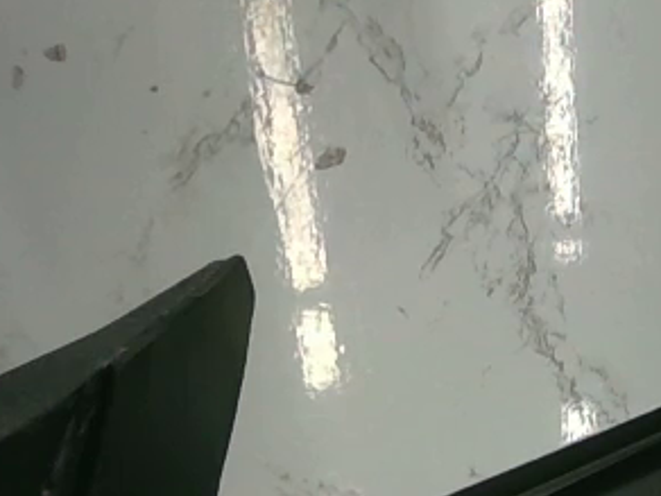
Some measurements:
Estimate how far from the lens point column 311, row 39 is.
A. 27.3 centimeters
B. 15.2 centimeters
A.
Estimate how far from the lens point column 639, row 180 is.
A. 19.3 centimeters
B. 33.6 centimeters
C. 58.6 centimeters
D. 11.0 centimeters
B.
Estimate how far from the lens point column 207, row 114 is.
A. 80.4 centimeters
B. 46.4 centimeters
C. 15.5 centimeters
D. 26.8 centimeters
D.
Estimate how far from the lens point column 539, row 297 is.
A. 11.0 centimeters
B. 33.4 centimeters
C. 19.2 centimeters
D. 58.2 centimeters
B.
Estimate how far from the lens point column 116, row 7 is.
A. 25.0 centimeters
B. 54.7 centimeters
A.
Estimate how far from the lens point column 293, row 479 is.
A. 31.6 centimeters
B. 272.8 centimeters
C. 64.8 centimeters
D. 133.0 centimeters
A.
